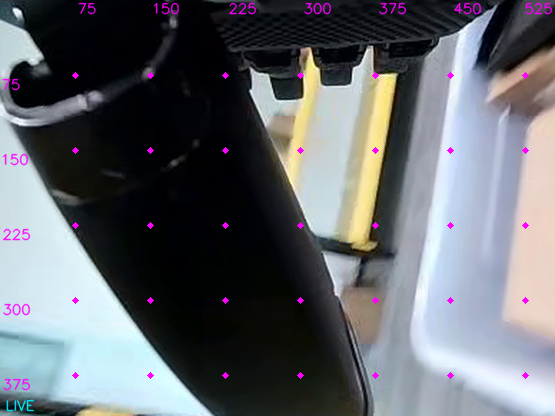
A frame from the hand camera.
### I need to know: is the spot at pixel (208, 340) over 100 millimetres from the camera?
no

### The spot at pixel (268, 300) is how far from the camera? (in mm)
64 millimetres

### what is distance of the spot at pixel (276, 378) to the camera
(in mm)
72 millimetres

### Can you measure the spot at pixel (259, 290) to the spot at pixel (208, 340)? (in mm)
11 millimetres

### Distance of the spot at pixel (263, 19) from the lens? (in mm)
67 millimetres

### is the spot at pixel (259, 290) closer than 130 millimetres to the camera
yes

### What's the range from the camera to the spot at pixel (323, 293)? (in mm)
70 millimetres

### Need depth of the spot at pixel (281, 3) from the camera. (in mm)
54 millimetres

